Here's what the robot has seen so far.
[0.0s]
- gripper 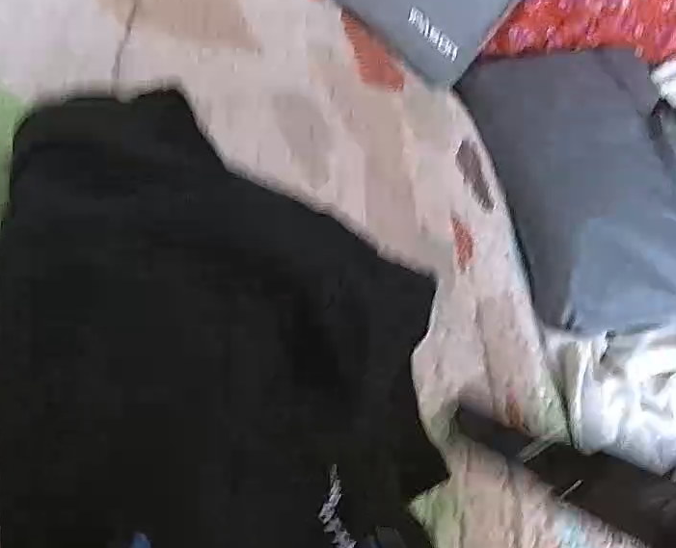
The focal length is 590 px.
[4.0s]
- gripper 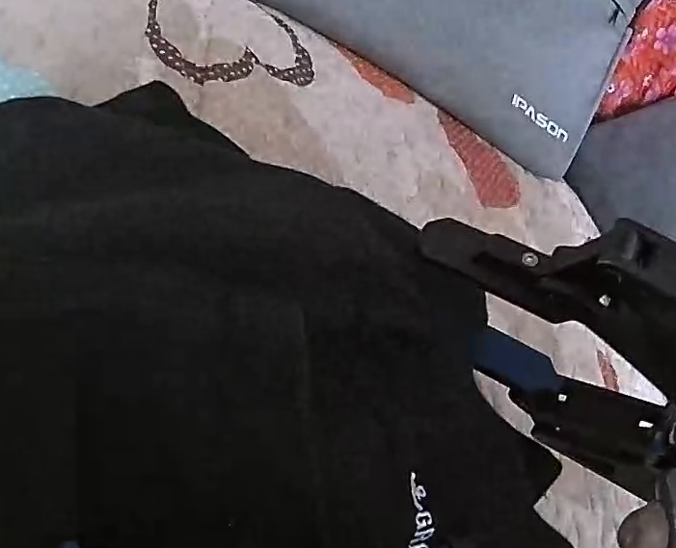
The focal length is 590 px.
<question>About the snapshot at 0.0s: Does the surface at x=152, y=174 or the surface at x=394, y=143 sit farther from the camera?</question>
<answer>surface at x=394, y=143</answer>
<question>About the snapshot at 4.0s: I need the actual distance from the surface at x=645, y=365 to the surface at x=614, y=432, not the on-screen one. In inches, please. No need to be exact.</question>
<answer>2</answer>
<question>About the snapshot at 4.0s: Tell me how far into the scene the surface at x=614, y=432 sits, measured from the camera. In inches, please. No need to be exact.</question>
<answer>8</answer>
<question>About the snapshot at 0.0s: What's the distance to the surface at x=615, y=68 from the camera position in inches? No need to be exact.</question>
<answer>27</answer>
